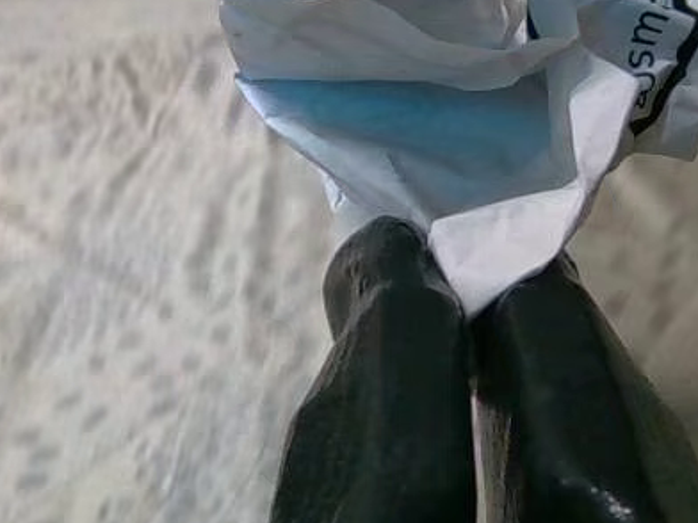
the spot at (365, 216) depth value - 10.7 centimetres
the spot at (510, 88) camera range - 10.2 centimetres
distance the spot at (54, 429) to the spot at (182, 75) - 32.1 centimetres
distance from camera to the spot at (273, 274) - 26.9 centimetres
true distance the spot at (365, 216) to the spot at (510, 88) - 2.8 centimetres
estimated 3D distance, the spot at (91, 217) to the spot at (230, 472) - 17.9 centimetres
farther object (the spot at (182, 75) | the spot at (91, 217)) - the spot at (182, 75)
